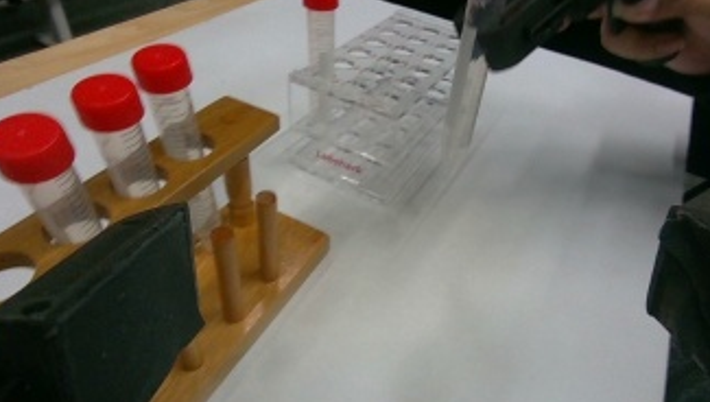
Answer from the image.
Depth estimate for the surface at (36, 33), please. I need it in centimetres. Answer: I'd estimate 176.5 cm.
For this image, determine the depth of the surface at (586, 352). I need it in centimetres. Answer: Around 24.9 cm.
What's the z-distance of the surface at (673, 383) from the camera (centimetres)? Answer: I'd say 23.9 cm.
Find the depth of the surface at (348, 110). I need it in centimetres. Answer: Estimated at 31.8 cm.
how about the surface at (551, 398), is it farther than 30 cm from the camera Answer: No
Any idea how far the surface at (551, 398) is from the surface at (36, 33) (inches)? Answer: Around 82.6 in, point to point.
